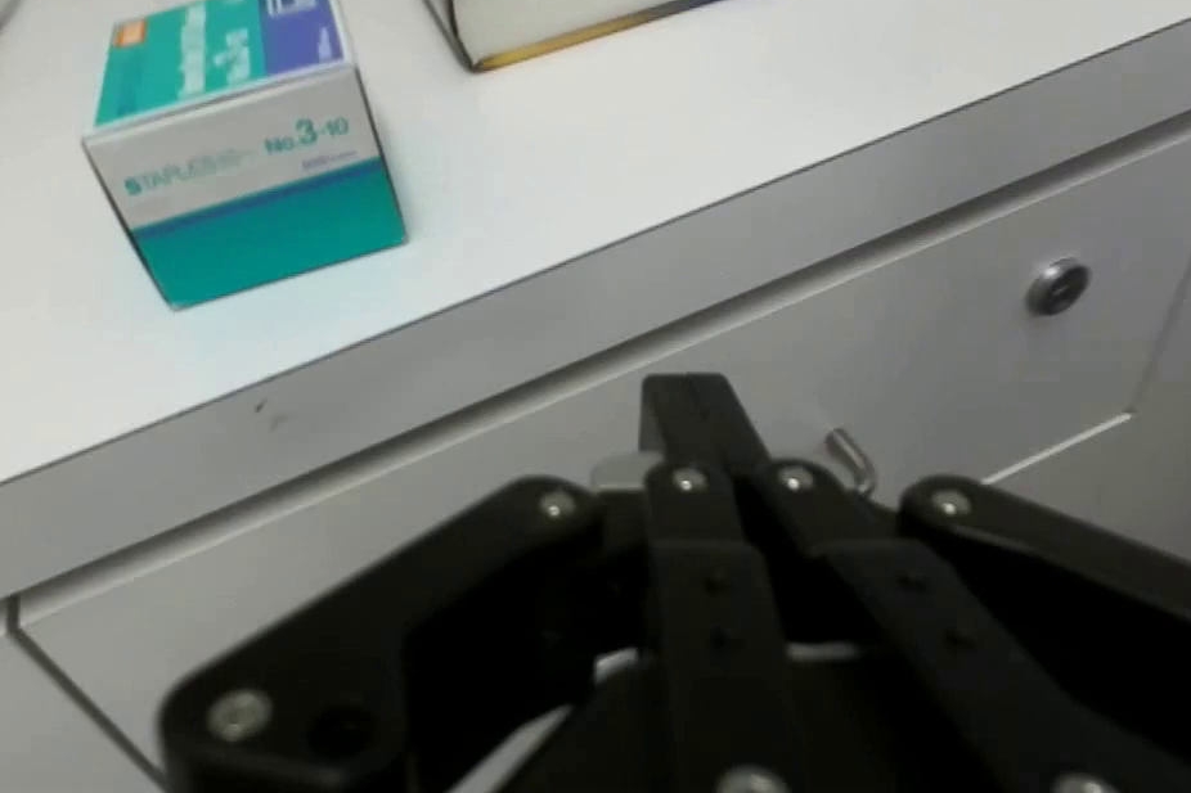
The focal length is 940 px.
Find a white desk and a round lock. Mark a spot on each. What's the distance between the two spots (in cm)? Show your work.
White desk: pixel (580, 149), depth ≈ 29.7 cm
Round lock: pixel (1059, 288), depth ≈ 35.9 cm
Difference in the image plane ≈ 19.1 cm
Depth difference = 35.9 − 29.7 = 6.2 cm
Distance = √(difference in the image plane² + depth difference²) = √(19.1² + 6.2²) = 20.1 cm
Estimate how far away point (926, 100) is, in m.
0.288
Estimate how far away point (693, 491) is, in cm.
12.4
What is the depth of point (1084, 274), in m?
0.360
